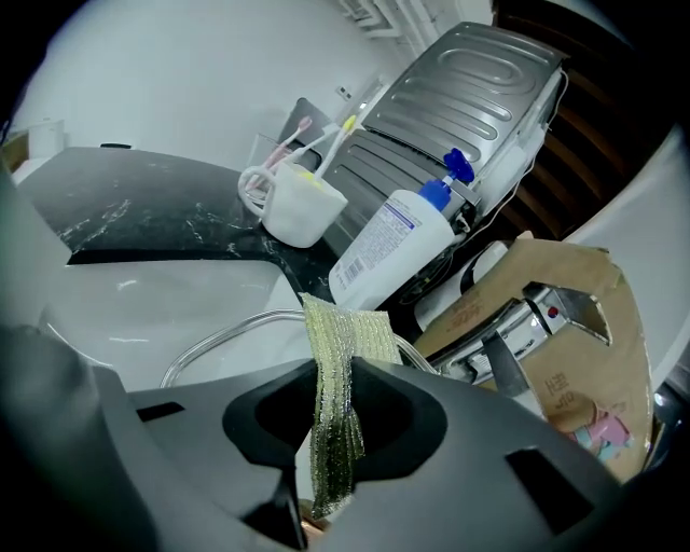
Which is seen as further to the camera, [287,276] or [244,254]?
[287,276]

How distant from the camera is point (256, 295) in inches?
6.79

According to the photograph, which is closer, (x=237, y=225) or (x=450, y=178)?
(x=450, y=178)

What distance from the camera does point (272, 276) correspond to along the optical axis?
193 mm

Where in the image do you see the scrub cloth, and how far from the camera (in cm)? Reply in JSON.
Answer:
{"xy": [335, 372], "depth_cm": 9.7}

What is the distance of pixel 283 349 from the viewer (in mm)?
143

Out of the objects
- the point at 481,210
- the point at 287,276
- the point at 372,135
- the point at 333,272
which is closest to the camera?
the point at 287,276

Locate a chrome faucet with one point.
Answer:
[525, 325]

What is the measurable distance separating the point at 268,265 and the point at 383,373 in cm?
17.2

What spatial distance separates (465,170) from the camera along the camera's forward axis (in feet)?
0.386

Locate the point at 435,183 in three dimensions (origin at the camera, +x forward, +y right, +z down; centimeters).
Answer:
(13.5, 9.0, -9.0)

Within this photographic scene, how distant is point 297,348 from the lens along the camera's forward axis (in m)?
0.148

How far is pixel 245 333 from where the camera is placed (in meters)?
0.139

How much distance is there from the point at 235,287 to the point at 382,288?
0.157m

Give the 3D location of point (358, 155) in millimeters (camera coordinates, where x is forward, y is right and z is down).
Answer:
(529, 58, -453)

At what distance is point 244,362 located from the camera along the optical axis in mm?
123

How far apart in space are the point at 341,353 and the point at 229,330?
0.107 meters

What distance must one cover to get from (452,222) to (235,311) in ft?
1.706

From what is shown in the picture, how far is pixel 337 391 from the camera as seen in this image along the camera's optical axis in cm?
9.2
